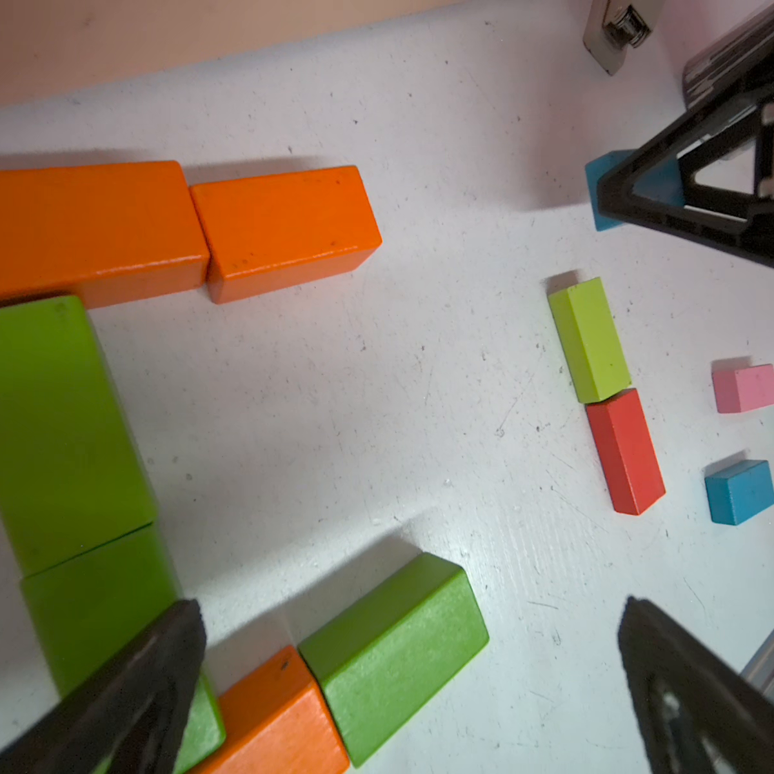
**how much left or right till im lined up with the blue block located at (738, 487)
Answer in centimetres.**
Right by 21.7 cm.

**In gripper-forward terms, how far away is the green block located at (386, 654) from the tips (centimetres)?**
2.5 cm.

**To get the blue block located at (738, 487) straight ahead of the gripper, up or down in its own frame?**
Down.

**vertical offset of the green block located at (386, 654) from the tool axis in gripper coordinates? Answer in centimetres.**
Down by 4.9 cm.

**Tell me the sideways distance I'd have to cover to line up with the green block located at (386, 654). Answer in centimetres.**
Left by 0.7 cm.

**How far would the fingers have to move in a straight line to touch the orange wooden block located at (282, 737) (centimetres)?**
6.2 cm.

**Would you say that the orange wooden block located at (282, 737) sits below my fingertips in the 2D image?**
Yes.

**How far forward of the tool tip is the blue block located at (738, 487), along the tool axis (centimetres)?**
16.0 cm.

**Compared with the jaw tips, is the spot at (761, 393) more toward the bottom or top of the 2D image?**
Top.

